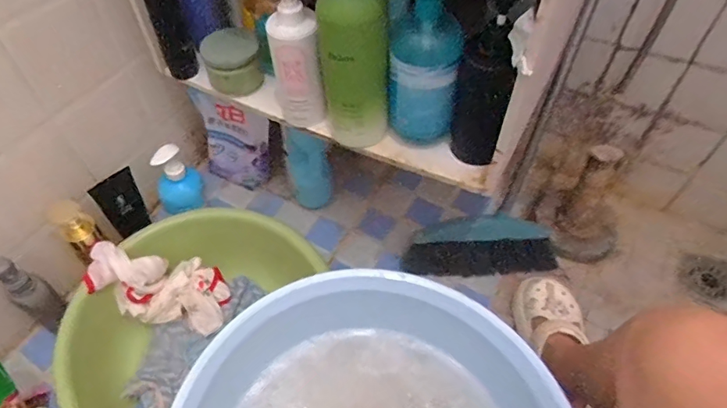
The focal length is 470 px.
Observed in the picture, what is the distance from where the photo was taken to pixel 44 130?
0.684 m

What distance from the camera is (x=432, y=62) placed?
1.769 ft

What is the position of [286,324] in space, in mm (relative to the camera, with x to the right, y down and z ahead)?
(-101, 155, 602)

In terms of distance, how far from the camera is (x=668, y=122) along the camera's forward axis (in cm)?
92.7

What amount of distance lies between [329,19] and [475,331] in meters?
0.381

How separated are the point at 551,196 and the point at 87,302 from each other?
0.873 metres

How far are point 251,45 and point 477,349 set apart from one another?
1.721 ft

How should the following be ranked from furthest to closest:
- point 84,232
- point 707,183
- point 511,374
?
point 707,183 > point 84,232 > point 511,374

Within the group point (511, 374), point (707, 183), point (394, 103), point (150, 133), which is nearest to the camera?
point (511, 374)

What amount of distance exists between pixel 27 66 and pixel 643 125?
1059mm

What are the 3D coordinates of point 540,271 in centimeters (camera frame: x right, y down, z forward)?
(33.3, 12.8, 92.5)

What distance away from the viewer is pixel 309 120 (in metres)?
0.652

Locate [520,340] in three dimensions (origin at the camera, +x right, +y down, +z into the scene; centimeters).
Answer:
(16.3, 14.4, 51.0)

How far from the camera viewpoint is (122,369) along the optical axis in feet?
2.459

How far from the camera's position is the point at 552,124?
1031 mm

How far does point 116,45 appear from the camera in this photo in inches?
29.67

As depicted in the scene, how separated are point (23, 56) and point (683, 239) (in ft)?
4.115

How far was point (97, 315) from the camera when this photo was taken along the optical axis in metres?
0.731

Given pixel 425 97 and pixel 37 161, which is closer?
pixel 425 97

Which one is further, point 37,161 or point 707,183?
point 707,183

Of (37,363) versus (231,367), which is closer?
(231,367)

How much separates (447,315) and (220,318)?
41.4 cm

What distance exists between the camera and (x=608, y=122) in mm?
972
